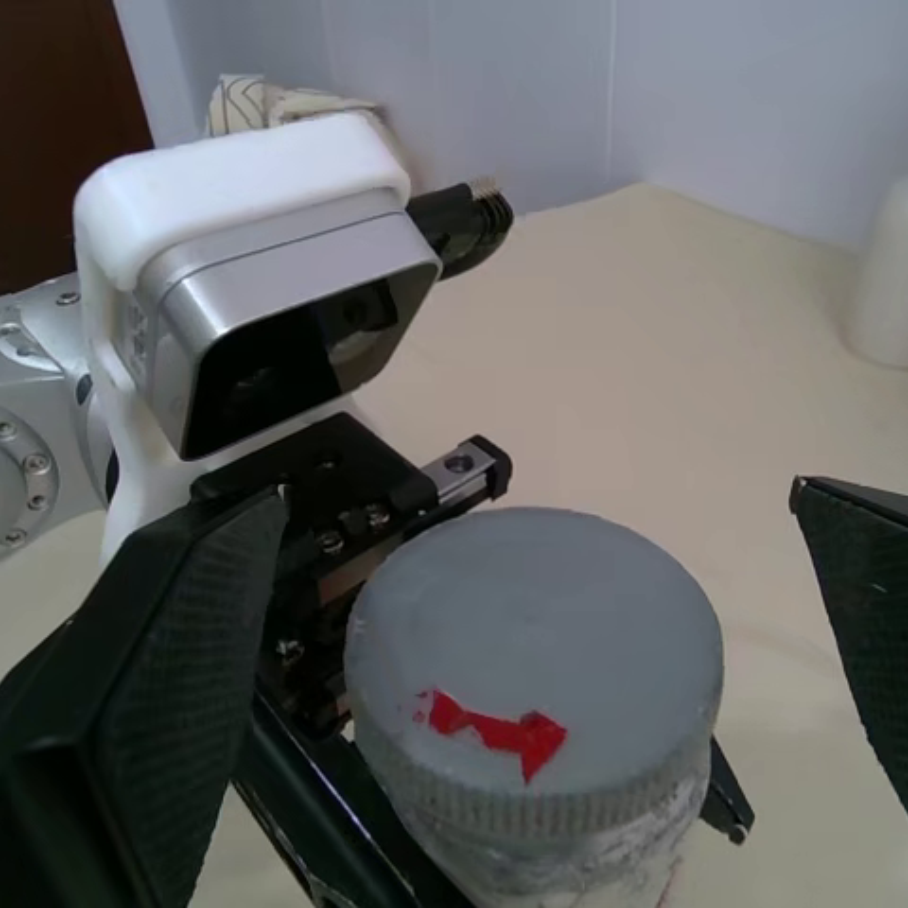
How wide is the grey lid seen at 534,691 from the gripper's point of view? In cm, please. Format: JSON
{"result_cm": 4.6}
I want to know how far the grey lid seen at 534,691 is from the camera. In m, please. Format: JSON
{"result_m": 0.087}
